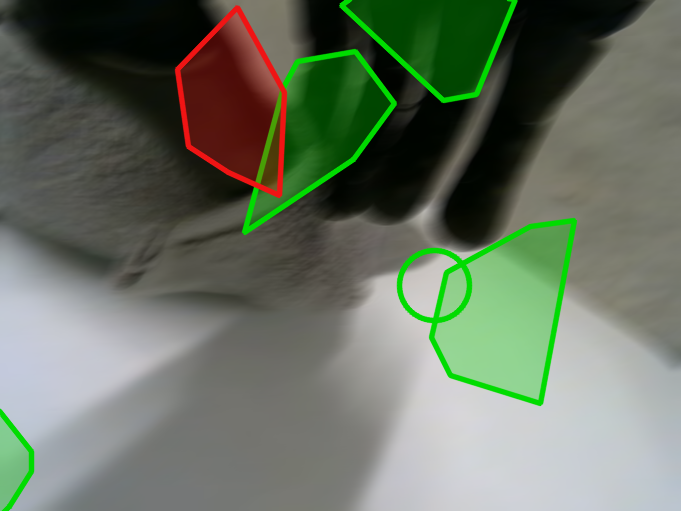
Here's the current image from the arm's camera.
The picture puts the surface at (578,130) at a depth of 55.6 centimetres.
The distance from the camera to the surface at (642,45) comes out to 50.9 centimetres.
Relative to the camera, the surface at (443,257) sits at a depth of 49.6 centimetres.
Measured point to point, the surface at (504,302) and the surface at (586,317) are 16.2 centimetres apart.
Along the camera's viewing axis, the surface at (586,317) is 54.2 centimetres out.
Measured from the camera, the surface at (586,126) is 55.1 centimetres away.
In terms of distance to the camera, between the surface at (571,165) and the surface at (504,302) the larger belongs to the surface at (571,165).
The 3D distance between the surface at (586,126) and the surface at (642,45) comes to 10.5 centimetres.
